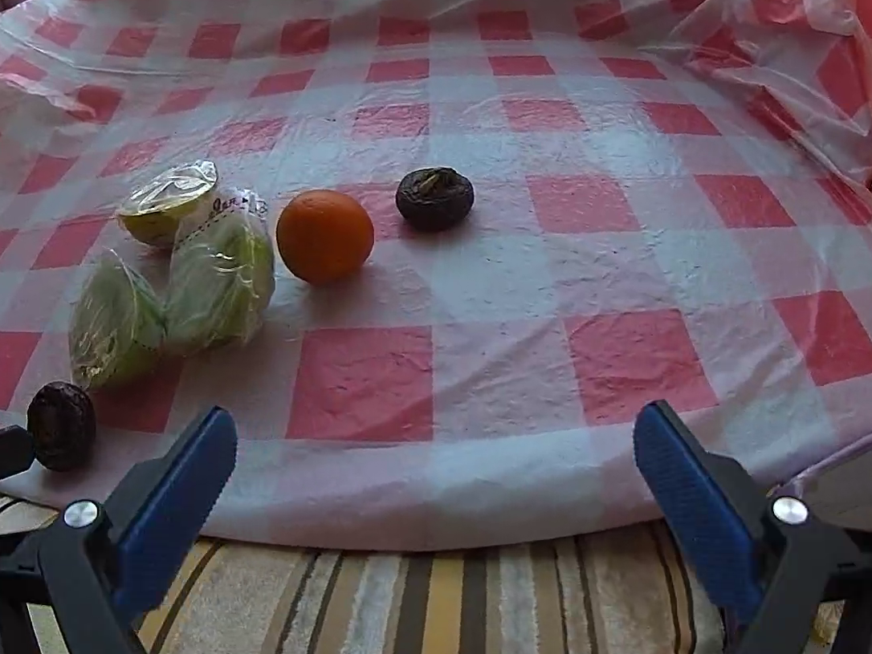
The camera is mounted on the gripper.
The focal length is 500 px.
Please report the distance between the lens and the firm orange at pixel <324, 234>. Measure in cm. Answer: 21.0 centimetres.
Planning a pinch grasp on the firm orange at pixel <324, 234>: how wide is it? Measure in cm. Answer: 4.2 centimetres.
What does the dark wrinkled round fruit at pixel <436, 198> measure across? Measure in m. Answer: 0.040 metres.
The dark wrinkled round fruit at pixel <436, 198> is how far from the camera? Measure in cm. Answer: 24.8 centimetres.
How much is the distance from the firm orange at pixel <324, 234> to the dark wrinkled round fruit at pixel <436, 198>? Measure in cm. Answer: 6.5 centimetres.
